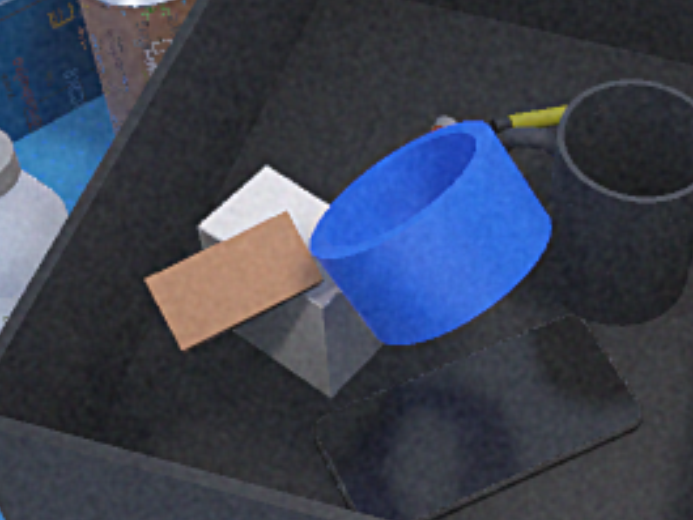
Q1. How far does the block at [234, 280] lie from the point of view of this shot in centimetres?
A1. 60.0 centimetres.

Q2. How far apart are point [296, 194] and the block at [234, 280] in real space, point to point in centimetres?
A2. 7.8 centimetres.

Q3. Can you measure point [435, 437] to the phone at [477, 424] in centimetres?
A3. 2.1 centimetres.

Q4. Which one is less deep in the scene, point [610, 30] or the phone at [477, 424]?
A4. The phone at [477, 424].

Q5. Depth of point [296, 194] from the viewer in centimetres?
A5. 66.3 centimetres.

